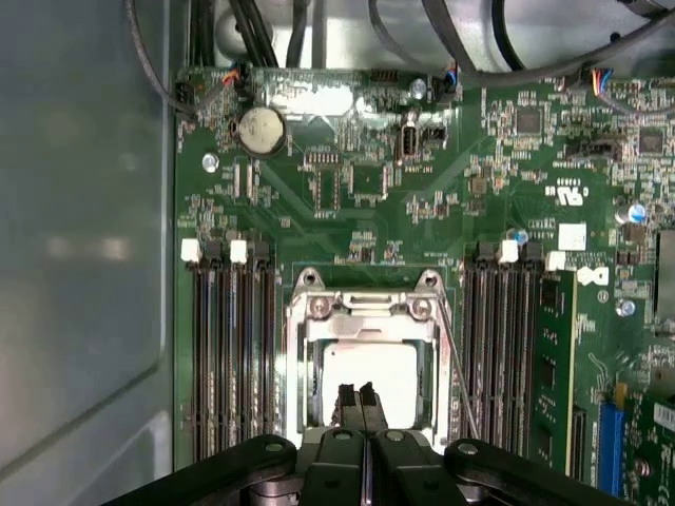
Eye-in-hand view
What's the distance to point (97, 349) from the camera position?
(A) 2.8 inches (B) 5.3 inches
(B)
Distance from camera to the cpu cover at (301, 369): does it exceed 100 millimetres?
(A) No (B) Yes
(B)
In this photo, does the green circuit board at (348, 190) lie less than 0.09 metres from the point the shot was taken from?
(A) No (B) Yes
(A)
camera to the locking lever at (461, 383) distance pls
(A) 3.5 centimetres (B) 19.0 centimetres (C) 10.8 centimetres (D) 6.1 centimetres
(B)
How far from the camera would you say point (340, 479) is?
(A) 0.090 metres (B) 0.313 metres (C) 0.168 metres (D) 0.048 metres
(A)
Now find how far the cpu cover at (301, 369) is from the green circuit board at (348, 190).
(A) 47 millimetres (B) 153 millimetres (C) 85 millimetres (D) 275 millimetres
(C)
